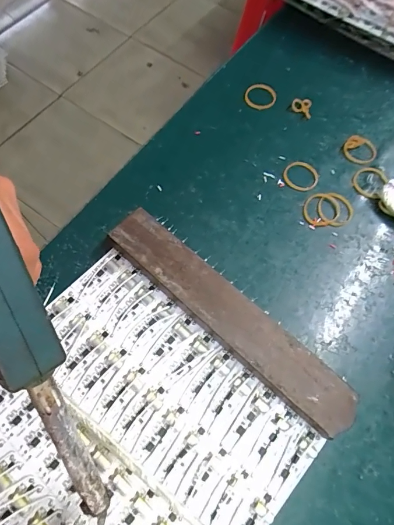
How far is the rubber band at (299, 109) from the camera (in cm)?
32.3
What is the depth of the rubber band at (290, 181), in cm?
30.0
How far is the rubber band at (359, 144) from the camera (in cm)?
30.9
